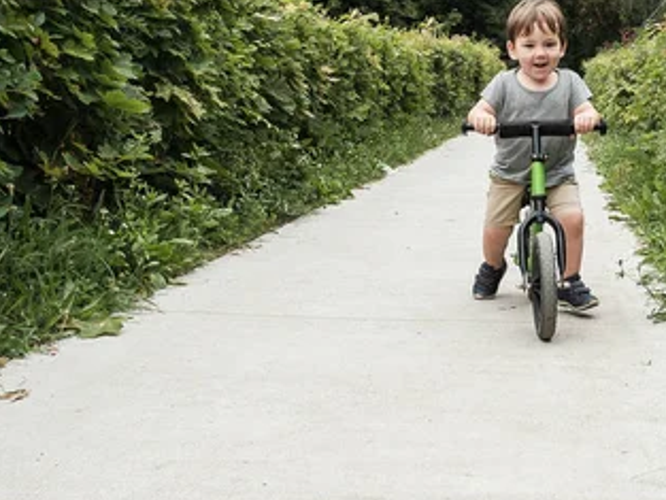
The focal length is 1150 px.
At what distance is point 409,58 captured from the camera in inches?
697

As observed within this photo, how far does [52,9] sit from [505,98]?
2.23 m

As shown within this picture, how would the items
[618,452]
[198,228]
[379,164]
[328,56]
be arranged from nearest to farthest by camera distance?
[618,452], [198,228], [328,56], [379,164]

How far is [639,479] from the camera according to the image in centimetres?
331

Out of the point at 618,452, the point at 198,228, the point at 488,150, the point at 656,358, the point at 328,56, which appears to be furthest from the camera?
the point at 488,150

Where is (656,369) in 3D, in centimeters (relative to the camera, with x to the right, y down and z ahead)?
(129, 47, 453)

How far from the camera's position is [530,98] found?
5579mm

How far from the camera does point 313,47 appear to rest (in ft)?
34.4

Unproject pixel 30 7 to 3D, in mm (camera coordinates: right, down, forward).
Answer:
(-1420, -1142, 5433)

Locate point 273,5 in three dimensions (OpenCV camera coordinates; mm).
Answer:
(-476, -1961, 9186)

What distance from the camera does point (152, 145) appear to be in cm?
703

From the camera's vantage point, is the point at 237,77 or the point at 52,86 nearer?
the point at 52,86

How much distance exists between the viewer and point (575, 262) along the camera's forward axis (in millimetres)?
5526

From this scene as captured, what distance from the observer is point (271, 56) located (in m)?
9.10

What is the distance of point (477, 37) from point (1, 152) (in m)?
47.8

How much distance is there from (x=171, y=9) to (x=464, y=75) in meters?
21.3

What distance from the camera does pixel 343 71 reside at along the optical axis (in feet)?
40.0

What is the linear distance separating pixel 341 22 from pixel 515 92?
8436 mm

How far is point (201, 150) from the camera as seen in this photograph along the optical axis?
7452mm

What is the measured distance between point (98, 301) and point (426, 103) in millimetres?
15083

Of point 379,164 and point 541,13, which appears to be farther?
point 379,164

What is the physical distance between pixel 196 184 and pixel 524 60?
8.93ft

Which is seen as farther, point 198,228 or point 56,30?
point 198,228
